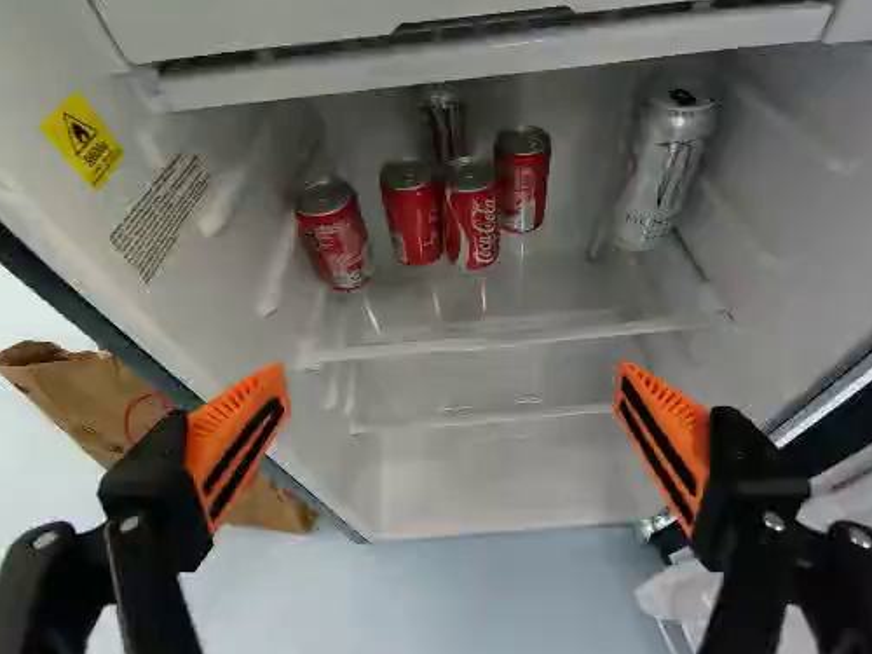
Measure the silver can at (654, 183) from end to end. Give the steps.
Physical size ≈ 16.0 cm
Endpoints: (632, 251), (690, 78)
Apparent size = sqrt((690 - 632)^2 + (251 - 78)^2) = 182 px
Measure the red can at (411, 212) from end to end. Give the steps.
Physical size ≈ 10.5 cm
Endpoints: (411, 159), (411, 264)
Apparent size = 264 - 159 = 105 px
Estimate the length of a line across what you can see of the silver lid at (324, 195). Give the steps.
Physical size ≈ 5.2 cm
Endpoints: (294, 206), (351, 187)
Apparent size = sqrt((351 - 294)^2 + (206 - 187)^2) = 60 px
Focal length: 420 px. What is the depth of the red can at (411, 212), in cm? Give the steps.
Distance from the camera = focal length * physical size / apparent size = 420 * 10.5 / 105 = 42.0 cm
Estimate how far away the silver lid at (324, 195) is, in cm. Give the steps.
Distance from the camera = focal length * physical size / apparent size = 420 * 5.2 / 60 = 36.4 cm
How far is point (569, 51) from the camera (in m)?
0.21
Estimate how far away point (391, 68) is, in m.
0.21
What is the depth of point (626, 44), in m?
0.20
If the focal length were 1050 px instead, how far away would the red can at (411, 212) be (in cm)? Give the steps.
Distance from the camera = focal length * physical size / apparent size = 1050 * 10.5 / 105 = 105.0 cm
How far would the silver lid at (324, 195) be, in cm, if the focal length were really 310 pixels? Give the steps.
Distance from the camera = focal length * physical size / apparent size = 310 * 5.2 / 60 = 26.9 cm
